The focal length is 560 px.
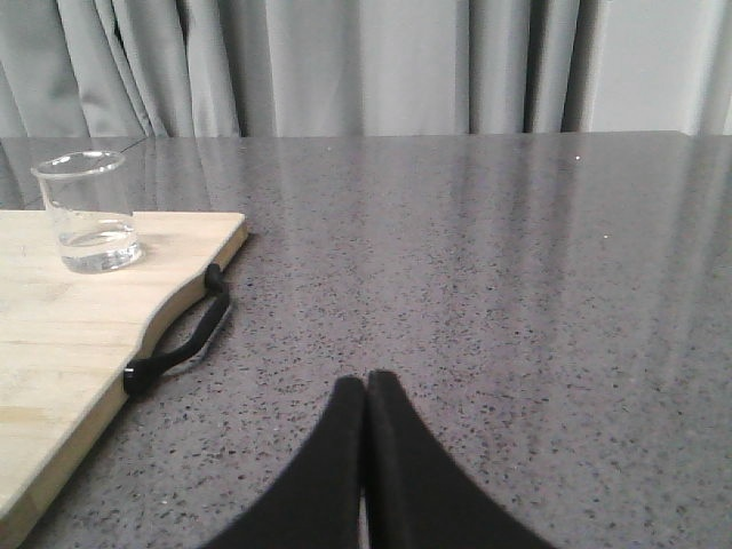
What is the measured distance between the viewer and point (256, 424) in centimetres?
23.4

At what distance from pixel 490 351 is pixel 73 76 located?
2.281 ft

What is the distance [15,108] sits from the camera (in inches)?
28.96

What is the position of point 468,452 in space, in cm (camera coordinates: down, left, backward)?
(7.3, -3.8, -21.7)

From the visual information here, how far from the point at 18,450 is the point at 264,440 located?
8.5 centimetres

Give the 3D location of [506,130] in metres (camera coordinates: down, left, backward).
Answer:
(-0.166, -0.171, -0.709)

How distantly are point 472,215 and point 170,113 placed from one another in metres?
0.471

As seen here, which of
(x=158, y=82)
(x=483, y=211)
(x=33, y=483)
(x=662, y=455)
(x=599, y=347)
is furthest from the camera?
(x=158, y=82)

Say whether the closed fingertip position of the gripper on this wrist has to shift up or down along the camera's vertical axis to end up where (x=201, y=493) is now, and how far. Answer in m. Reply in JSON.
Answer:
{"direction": "down", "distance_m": 0.051}

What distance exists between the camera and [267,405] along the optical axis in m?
0.244

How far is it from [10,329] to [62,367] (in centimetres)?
5.1

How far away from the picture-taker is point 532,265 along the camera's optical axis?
0.365 metres

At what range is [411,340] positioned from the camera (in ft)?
0.946

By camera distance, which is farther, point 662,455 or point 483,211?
point 483,211

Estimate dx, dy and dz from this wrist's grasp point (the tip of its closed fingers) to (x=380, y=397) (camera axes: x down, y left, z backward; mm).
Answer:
(-8, -1, 17)

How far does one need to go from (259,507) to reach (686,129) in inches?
29.70

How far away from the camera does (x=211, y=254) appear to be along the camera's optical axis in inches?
13.67

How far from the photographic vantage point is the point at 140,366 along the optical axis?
0.246 metres

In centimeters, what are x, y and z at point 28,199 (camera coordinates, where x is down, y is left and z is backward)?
(-5.7, 31.1, -51.4)

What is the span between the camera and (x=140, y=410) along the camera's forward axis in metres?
0.244

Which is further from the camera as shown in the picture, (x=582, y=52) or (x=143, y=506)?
(x=582, y=52)

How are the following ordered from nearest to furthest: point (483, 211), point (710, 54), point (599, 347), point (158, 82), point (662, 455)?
point (662, 455) → point (599, 347) → point (483, 211) → point (710, 54) → point (158, 82)

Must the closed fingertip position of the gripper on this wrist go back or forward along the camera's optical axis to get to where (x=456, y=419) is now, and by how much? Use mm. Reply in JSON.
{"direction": "forward", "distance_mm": 117}

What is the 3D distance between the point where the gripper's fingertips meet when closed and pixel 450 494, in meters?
0.046

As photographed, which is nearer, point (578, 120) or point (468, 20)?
point (468, 20)

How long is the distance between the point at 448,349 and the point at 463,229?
0.164 meters

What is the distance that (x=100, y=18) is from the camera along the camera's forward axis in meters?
0.672
